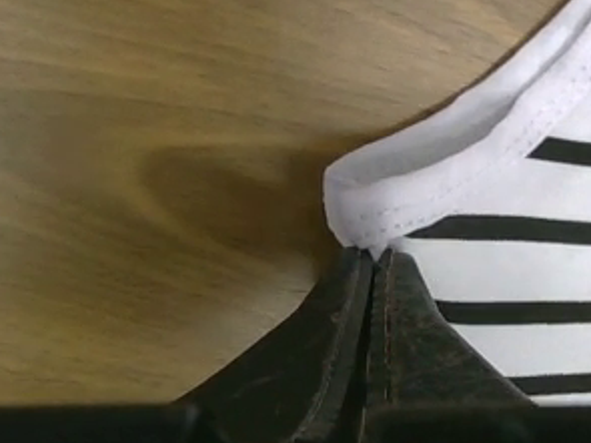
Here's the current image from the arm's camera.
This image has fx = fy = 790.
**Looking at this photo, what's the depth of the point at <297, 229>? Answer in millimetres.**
160 mm

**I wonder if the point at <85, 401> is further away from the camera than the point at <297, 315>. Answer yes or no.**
Yes

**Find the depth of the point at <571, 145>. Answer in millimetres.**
157 mm

